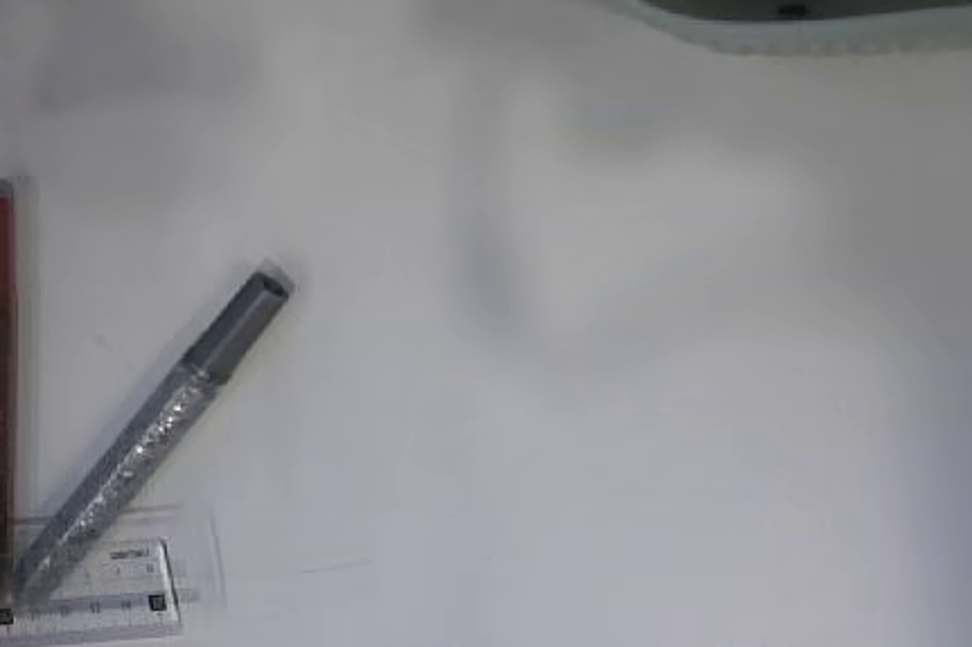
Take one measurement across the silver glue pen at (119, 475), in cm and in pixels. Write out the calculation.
Physical span ≈ 12.8 cm
Edges: (16, 603), (278, 278)
Apparent span = √((278 − 16)² + (603 − 278)²) = 417 px
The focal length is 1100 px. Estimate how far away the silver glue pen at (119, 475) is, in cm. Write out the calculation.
Depth = focal length × physical span ÷ apparent span = 1100 × 12.8 ÷ 417 = 33.8 cm
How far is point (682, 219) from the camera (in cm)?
29.6
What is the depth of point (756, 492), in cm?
30.5
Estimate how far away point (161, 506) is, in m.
0.336
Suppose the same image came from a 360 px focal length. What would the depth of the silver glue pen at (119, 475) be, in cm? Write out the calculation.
Depth = focal length × physical span ÷ apparent span = 360 × 12.8 ÷ 417 = 11.1 cm
